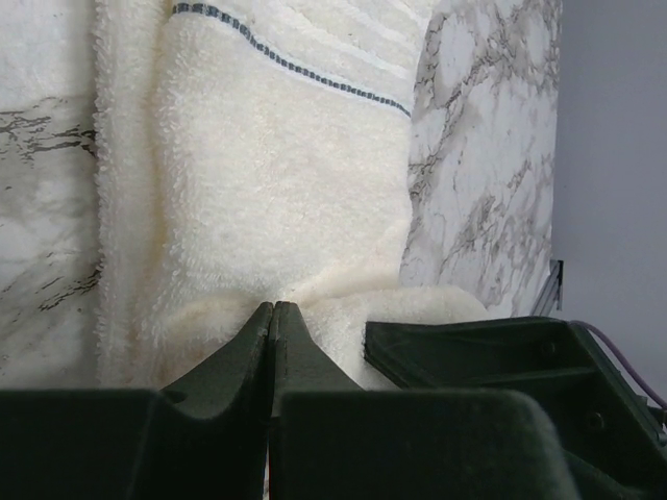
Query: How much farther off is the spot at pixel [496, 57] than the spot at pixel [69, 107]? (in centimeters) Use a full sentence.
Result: The distance from the camera to the spot at pixel [496, 57] exceeds that to the spot at pixel [69, 107] by 27.6 cm.
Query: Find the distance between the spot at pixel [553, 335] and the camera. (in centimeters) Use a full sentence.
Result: The spot at pixel [553, 335] sits 18.0 cm from the camera.
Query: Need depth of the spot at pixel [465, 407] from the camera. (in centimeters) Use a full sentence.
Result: Seen from the camera, the spot at pixel [465, 407] lies at a depth of 3.4 cm.
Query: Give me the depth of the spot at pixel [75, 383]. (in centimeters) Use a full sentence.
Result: The spot at pixel [75, 383] lies at roughly 10.8 cm from the camera.
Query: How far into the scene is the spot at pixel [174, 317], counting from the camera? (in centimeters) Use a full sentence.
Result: In this image, the depth of the spot at pixel [174, 317] is roughly 12.1 cm.
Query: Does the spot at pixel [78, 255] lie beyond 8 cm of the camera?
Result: Yes
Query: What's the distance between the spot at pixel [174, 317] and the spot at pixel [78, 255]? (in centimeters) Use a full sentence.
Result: Measured point to point, the spot at pixel [174, 317] and the spot at pixel [78, 255] are 3.0 cm apart.
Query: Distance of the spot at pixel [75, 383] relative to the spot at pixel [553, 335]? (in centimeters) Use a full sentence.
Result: Measured point to point, the spot at pixel [553, 335] and the spot at pixel [75, 383] are 16.6 cm apart.
